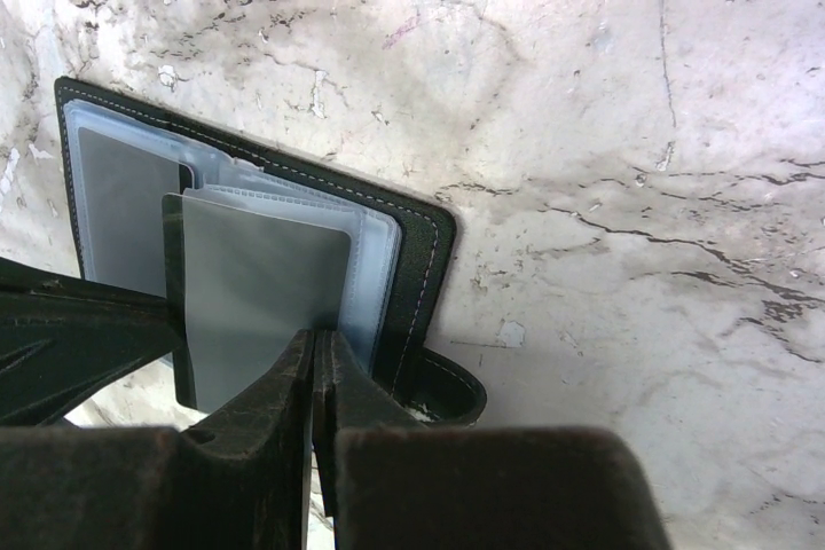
Are my fingertips within 5 cm of the grey credit card at 256,283? True or false?
True.
Which way, and how far, should the hand shift sideways to be centered on the black card holder at 429,383?
About 3.2 cm to the right.
